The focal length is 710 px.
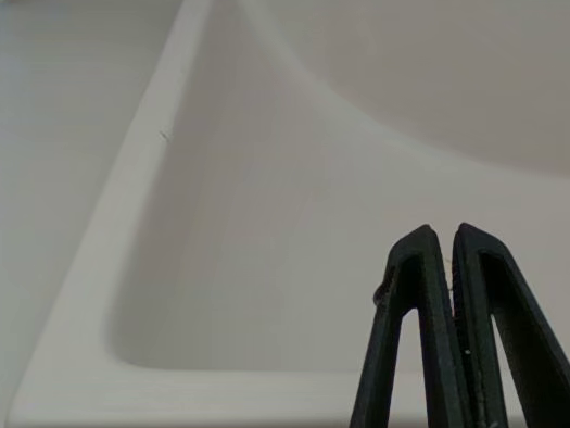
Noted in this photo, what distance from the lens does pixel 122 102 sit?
1.293 ft

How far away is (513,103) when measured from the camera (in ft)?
1.427

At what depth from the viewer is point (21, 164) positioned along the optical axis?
346 mm

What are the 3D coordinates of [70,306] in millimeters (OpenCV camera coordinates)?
(-48, 21, 165)

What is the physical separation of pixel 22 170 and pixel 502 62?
10.90 inches

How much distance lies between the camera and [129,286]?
0.584ft

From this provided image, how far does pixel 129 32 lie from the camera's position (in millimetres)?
470

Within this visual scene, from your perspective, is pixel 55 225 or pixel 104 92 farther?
pixel 104 92

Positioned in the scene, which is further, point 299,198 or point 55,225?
point 299,198

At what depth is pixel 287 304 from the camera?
299mm

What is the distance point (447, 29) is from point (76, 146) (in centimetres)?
22.2

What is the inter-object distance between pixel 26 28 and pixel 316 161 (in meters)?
0.211

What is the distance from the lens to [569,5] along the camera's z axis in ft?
1.371

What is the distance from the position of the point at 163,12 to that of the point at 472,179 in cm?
23.3

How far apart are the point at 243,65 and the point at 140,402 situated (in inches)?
10.55

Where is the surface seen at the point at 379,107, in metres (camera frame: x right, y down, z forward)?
(0.059, -0.065, 0.439)

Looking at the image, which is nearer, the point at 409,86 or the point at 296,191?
the point at 296,191

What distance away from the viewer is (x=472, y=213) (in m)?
0.412

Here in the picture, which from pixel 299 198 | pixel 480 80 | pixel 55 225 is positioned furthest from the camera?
pixel 480 80

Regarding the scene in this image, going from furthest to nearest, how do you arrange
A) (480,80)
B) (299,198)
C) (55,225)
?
1. (480,80)
2. (299,198)
3. (55,225)

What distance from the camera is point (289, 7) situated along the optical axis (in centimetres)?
42.3

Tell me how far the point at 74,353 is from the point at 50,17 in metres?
0.385

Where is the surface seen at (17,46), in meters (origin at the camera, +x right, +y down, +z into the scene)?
(-0.156, -0.098, 0.453)
